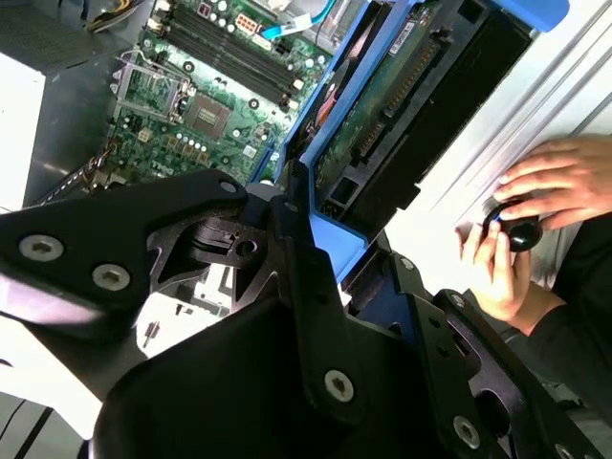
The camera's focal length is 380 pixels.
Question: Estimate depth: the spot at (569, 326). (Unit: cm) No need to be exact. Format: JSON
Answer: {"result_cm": 56}

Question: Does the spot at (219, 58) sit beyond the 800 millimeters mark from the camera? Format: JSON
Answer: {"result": false}

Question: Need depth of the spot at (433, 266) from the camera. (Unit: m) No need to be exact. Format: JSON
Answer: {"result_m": 0.54}

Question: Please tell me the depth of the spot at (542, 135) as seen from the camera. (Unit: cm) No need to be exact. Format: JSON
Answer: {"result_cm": 44}

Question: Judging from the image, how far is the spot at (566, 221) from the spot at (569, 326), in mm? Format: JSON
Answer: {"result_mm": 212}

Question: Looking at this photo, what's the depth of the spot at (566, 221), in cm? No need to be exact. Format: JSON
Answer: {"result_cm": 44}

